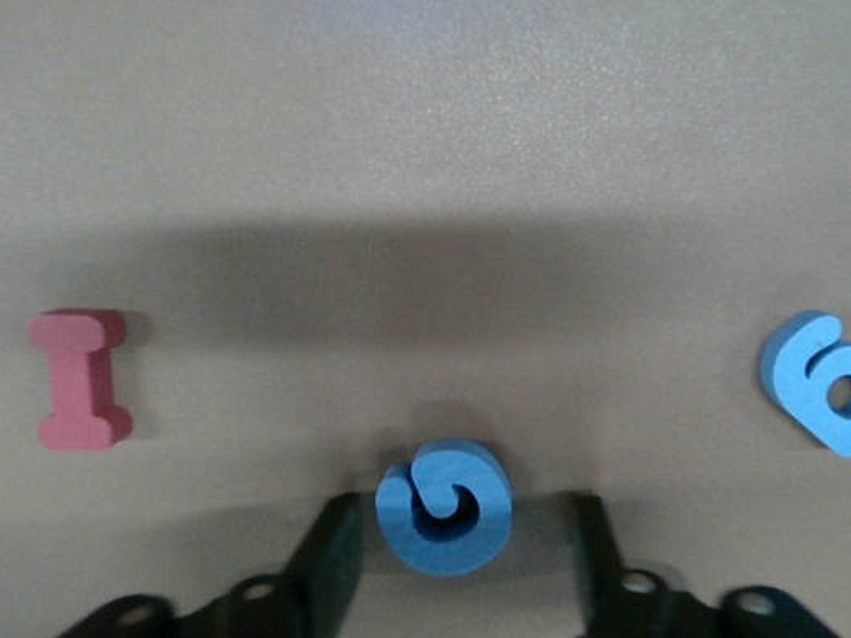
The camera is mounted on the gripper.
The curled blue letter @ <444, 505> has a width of 3.2 cm.
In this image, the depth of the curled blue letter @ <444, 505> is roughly 14.8 cm.
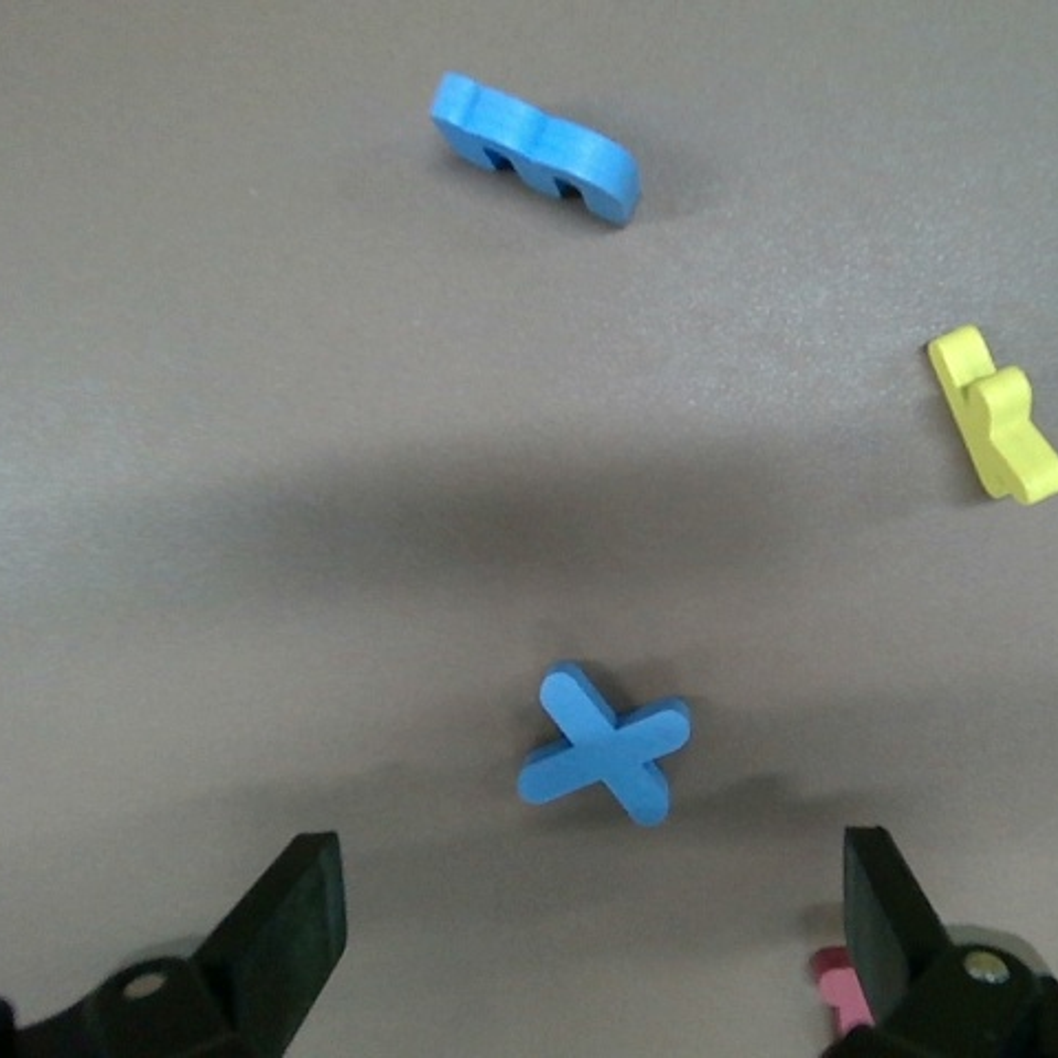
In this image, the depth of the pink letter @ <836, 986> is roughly 18.0 cm.
